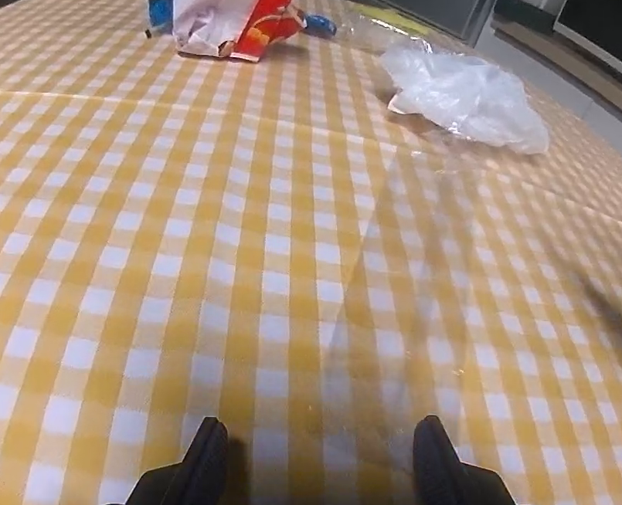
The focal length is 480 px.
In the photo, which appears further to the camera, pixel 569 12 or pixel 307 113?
pixel 569 12

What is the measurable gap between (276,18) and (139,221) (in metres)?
0.203

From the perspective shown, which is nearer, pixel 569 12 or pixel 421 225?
pixel 421 225

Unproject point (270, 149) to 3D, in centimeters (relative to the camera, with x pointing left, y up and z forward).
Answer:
(2.1, 5.3, 23.7)

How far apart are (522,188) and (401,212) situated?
4.60 inches

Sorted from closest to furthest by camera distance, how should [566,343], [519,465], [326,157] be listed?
[519,465]
[566,343]
[326,157]

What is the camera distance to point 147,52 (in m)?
0.310

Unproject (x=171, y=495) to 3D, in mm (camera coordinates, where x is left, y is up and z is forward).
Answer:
(28, -47, 82)

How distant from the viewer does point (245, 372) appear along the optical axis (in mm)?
137

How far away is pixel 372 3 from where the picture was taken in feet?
4.324

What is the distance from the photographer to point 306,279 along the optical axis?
173 millimetres

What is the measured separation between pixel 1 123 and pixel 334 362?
0.694ft

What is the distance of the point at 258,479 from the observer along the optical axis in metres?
0.113

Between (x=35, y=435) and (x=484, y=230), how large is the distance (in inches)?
8.44

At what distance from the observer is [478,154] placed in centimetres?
30.5

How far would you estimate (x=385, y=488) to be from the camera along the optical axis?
0.119 metres

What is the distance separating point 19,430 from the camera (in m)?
0.104

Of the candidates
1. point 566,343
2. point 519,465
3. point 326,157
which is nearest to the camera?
point 519,465

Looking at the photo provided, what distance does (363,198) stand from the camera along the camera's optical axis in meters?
0.223

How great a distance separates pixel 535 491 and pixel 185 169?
19.1cm

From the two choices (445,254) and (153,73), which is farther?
(153,73)

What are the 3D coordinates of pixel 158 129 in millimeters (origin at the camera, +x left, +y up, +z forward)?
(77, 64, 229)

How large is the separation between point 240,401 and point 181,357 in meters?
0.022
